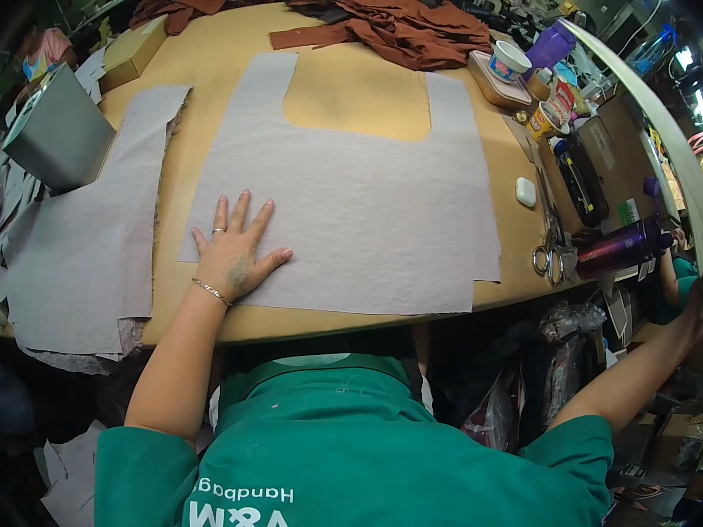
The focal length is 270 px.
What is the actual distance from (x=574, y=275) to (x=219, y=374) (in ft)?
2.196

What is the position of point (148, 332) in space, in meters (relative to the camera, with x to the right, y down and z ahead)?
(-0.283, 0.094, 0.289)

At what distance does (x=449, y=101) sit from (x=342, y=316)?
0.475 m

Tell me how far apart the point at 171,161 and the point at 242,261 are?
0.789 ft

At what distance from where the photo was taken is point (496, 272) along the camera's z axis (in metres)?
0.372

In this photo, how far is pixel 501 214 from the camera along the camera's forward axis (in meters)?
0.401

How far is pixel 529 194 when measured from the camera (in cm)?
40.8

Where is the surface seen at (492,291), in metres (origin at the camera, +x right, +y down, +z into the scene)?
(0.210, 0.041, 0.364)

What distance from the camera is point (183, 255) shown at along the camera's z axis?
0.319 meters

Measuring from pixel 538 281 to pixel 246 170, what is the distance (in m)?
0.503

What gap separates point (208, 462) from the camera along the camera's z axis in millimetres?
136

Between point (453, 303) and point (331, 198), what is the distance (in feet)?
0.740

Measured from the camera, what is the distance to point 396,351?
16.51 inches

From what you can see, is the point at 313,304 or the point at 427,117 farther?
the point at 427,117

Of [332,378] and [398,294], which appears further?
[398,294]

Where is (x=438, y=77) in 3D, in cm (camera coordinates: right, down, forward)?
(19.3, -41.7, 47.7)

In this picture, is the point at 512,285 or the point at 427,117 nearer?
the point at 512,285

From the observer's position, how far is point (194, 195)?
344mm

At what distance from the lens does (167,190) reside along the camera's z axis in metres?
0.337

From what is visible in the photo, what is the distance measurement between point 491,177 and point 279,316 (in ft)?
1.366

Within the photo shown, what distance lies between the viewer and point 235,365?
376 millimetres
